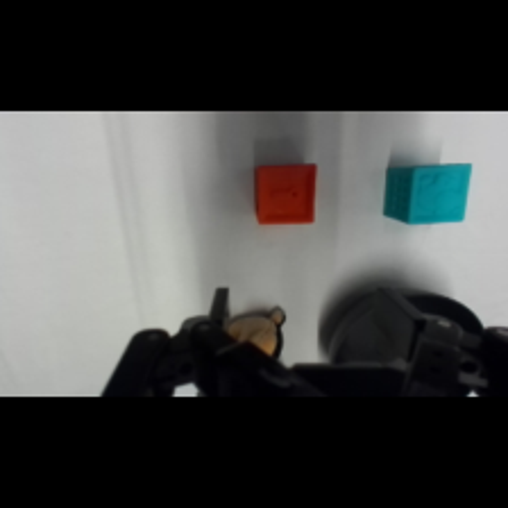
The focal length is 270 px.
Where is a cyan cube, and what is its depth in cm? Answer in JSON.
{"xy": [425, 193], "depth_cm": 26.9}
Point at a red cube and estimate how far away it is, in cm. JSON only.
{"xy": [284, 193], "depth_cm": 26.8}
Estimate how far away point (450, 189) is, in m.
0.267
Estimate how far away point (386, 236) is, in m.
0.330
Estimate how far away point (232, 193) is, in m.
0.312
